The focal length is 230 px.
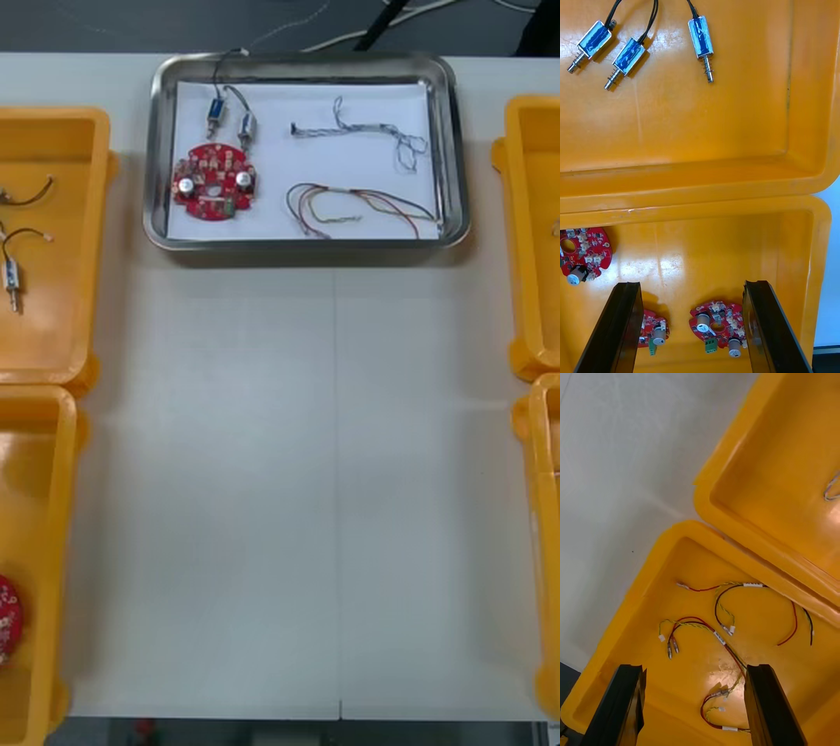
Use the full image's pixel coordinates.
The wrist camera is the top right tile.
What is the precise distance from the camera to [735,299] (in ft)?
0.972

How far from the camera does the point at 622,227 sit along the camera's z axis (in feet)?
0.857

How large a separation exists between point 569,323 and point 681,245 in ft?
0.641

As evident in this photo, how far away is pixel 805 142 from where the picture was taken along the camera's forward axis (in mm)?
208

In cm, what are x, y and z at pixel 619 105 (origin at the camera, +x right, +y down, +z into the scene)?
(-7.3, -7.3, 22.1)

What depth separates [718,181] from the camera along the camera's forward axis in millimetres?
187

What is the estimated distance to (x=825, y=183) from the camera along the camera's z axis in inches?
7.25

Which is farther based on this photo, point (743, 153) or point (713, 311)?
point (713, 311)

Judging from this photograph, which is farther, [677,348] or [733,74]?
[677,348]

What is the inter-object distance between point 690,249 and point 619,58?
0.211 metres

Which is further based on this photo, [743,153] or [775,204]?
[743,153]

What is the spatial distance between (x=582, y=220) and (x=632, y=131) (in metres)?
0.098

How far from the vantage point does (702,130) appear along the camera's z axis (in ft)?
0.759

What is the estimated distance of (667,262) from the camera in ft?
0.906

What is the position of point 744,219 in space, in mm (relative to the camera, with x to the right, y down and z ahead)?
(57, 43, 263)

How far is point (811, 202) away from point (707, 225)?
4.58 inches

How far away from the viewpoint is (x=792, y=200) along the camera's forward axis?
18.6 centimetres
